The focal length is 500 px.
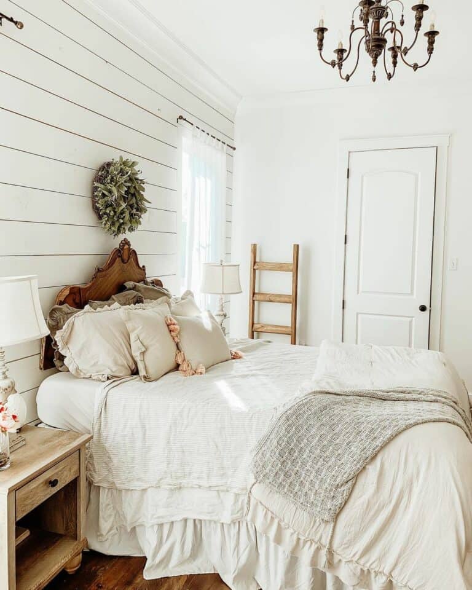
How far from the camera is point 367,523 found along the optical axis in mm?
1671

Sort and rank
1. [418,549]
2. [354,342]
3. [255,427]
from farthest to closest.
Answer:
[354,342] → [255,427] → [418,549]

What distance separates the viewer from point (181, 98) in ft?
12.3

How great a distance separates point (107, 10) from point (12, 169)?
1.21 metres

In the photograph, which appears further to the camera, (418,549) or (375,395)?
(375,395)

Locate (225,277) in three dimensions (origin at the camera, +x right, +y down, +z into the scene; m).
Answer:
(-0.07, -0.13, 3.67)

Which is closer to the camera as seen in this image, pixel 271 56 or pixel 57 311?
pixel 57 311

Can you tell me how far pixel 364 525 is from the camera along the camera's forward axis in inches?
65.9

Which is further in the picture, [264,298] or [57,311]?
[264,298]

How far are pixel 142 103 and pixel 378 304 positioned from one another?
101 inches

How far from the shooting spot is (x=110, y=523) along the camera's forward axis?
2.17 metres

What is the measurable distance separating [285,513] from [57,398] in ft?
3.89

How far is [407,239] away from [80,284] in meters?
2.82

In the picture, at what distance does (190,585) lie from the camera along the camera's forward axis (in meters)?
2.03

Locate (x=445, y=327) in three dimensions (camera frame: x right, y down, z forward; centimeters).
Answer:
(177, 27, 419)

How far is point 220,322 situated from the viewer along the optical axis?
3.69 meters

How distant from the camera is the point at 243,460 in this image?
1.97 metres

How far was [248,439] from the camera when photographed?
199 centimetres

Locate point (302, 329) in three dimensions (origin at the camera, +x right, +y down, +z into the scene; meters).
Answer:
(0.63, 0.33, 4.66)

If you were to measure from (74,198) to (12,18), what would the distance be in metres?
0.85

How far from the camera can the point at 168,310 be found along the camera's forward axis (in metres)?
2.91

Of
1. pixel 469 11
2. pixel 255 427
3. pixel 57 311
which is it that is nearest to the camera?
pixel 255 427

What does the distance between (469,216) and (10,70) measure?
3500mm
